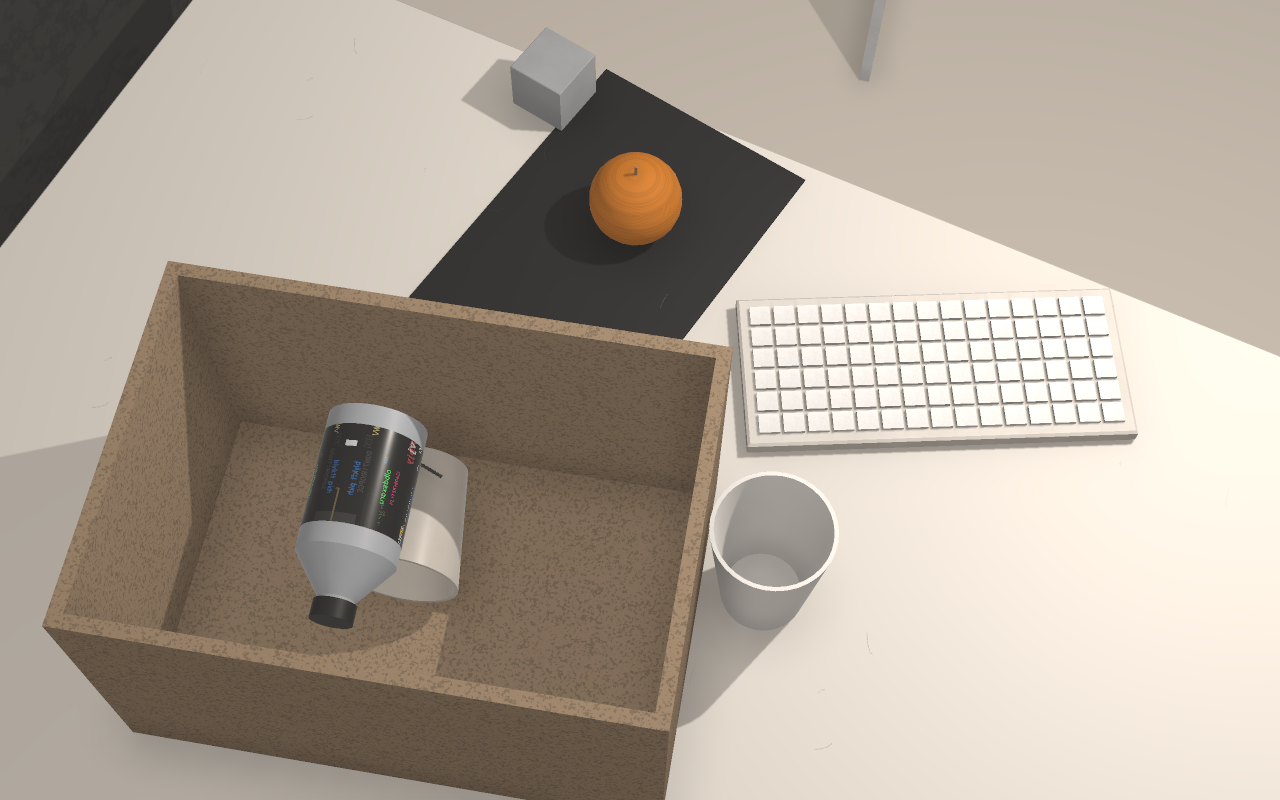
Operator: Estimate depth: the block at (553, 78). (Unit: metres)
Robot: 1.44 m.
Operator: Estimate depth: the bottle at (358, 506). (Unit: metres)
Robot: 1.16 m.
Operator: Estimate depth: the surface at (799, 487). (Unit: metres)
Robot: 1.22 m.
